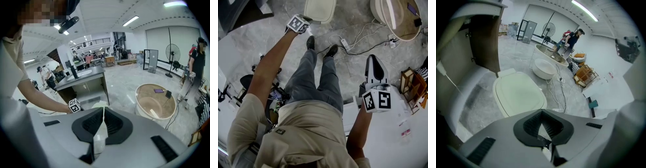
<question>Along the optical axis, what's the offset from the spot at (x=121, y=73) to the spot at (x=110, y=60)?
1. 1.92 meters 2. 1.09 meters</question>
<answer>2. 1.09 meters</answer>
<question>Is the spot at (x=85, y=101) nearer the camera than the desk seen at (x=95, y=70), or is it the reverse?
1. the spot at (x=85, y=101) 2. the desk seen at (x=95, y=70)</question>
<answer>2. the desk seen at (x=95, y=70)</answer>
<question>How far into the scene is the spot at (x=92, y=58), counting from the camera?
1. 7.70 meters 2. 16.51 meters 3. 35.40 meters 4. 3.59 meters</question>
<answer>4. 3.59 meters</answer>
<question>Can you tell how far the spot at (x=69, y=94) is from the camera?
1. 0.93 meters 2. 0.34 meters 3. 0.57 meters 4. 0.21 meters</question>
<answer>1. 0.93 meters</answer>
